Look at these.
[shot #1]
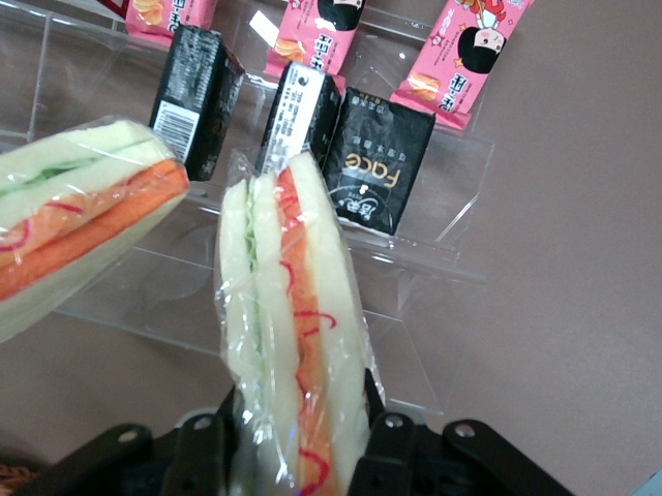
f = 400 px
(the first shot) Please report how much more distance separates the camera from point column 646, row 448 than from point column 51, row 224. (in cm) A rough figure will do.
22 centimeters
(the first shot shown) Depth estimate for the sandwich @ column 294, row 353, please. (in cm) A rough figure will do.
13 centimeters
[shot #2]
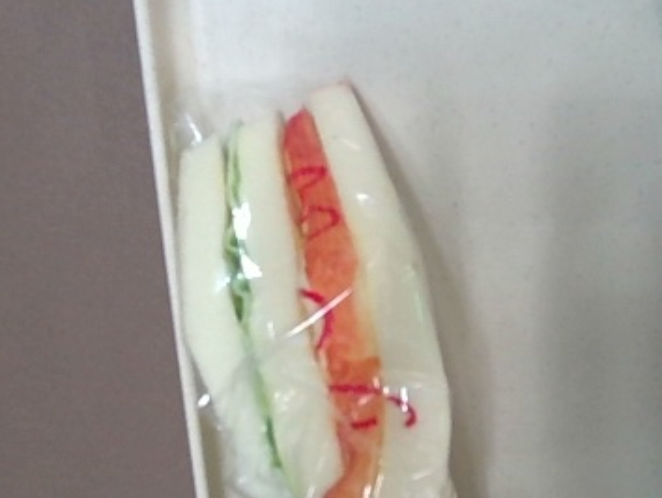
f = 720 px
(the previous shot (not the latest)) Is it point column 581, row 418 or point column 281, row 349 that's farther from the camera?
point column 581, row 418
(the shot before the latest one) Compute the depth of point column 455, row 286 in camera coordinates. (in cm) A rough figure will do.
35 centimeters
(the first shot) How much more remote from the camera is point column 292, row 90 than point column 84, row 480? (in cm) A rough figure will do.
11 centimeters
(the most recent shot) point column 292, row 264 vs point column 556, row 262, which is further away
point column 556, row 262
